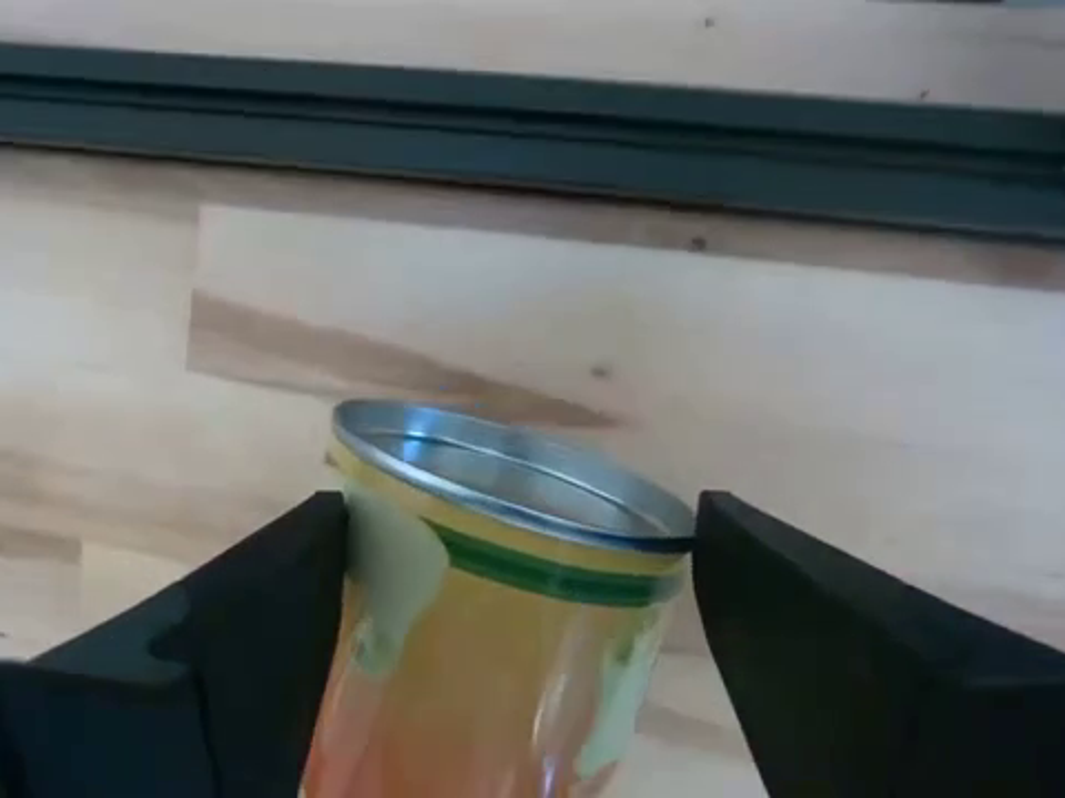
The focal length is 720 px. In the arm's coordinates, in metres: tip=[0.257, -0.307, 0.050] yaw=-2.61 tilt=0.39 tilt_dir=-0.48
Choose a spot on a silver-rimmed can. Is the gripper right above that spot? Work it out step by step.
Silver-rimmed can: at (493, 610)
Spot straight below the gripper: (519, 526)
Error right in the picture ≈ -0.001 m
Error up in the picture ≈ -0.008 m
Picture right, in the arm's axes = (cos(yaw), sin(yaw)) = (cos(-2.61), sin(-2.61)) = (-0.862, -0.507)
Picture up, in the arm's axes = (-sin(yaw), cos(yaw)) = (0.507, -0.862)
Move = error right * picture right + error up * picture up = -0.001 * (-0.862, -0.507) + (-0.008) * (0.507, -0.862) = (-0.003, 0.007) m
Target = tip + move = (0.257, -0.307) + (-0.003, 0.007) = (0.254, -0.300) m
Length of the move = sqrt((-0.003)^2 + 0.007^2) = 0.008 m
Lined up (within 0.02 m)? 0.008 < 0.02, so yes
